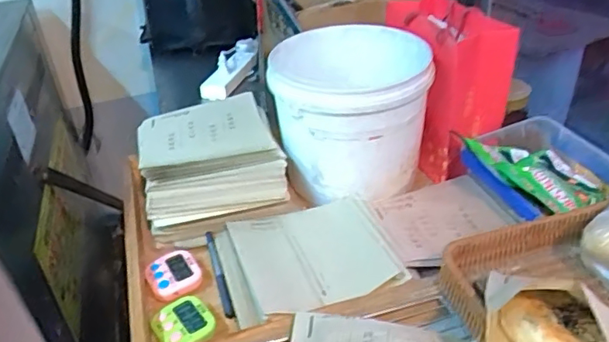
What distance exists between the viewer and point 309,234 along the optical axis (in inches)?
26.19

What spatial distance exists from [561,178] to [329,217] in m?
0.316

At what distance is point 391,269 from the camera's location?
59.5cm

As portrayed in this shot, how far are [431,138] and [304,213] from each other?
0.222 metres

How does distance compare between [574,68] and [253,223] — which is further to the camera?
[574,68]

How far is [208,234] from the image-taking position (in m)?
0.711

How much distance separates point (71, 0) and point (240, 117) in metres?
0.994

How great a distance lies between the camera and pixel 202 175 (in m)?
0.685

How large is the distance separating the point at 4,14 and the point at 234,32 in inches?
24.33

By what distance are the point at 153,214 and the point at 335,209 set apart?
22.9cm

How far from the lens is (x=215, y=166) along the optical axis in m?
0.697

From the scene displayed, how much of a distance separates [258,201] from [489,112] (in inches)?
13.04

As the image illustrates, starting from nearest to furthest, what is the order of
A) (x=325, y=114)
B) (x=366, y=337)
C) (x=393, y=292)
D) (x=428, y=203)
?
(x=366, y=337), (x=393, y=292), (x=325, y=114), (x=428, y=203)

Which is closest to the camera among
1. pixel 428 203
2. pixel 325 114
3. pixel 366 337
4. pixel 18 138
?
pixel 366 337

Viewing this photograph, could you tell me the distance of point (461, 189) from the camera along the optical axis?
0.761m

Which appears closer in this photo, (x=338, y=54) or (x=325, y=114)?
(x=325, y=114)

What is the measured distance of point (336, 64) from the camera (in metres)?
0.844

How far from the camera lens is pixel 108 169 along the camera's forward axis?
1809 millimetres

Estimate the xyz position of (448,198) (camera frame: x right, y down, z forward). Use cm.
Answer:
(19.6, 3.8, 75.2)

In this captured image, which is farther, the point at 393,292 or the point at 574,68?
the point at 574,68

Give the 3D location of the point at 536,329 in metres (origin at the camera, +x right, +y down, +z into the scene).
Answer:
(0.175, 0.119, 0.414)

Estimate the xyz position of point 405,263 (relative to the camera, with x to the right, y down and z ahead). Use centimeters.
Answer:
(11.2, 10.2, 60.7)

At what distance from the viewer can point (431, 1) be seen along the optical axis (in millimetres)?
784
